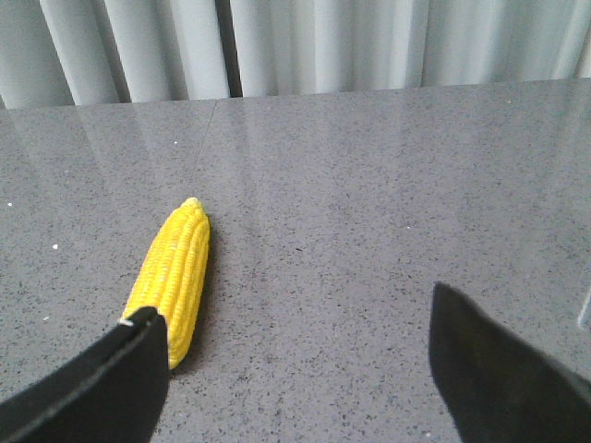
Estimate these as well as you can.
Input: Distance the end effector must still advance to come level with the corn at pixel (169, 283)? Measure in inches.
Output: 7.2 inches.
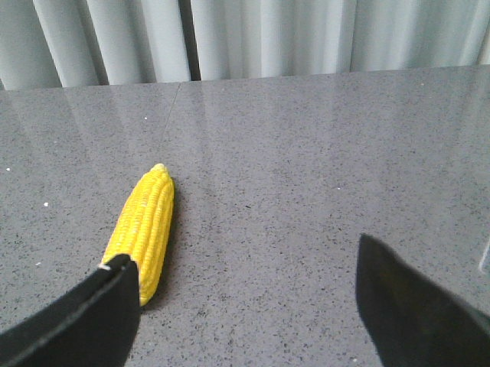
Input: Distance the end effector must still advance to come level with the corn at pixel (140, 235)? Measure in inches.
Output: 7.2 inches.
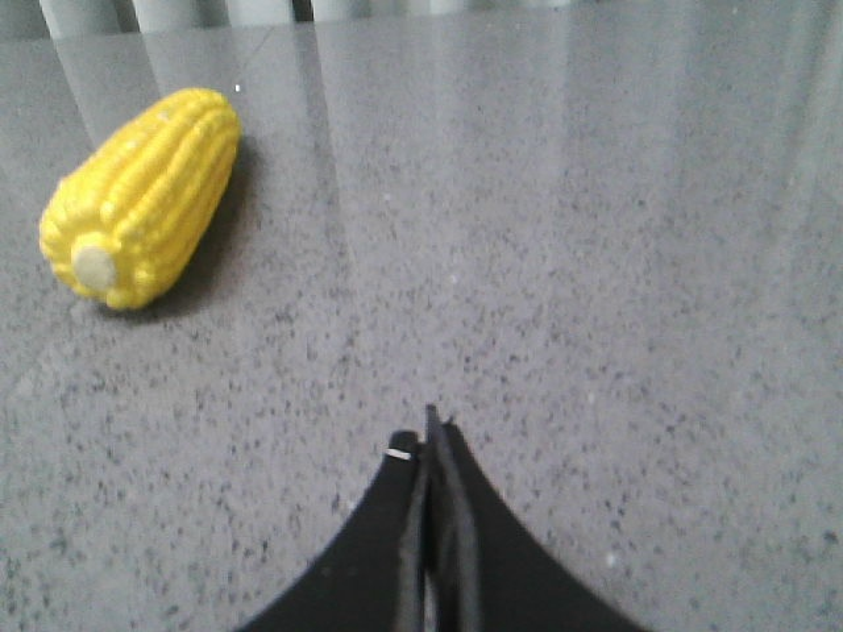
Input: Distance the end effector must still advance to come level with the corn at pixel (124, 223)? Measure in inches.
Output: 4.6 inches.
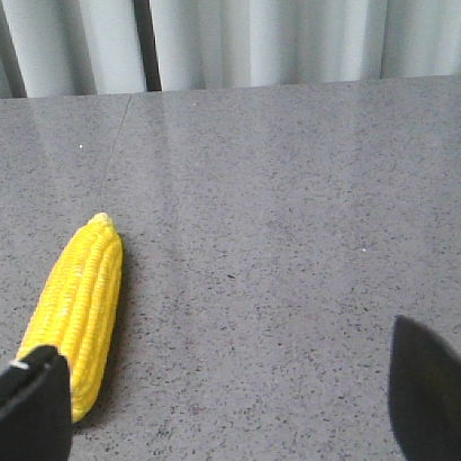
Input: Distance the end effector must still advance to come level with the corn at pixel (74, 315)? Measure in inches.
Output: 7.3 inches.
